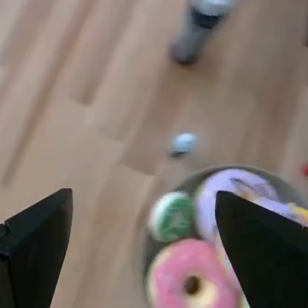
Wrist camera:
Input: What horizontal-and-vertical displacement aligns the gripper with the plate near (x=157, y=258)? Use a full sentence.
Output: Aiming the tool tip at the plate near (x=157, y=258) without moving forward requires 1.9 centimetres right and 12.0 centimetres down.
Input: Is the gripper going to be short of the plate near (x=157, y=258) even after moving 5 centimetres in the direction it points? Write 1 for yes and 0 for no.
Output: 1
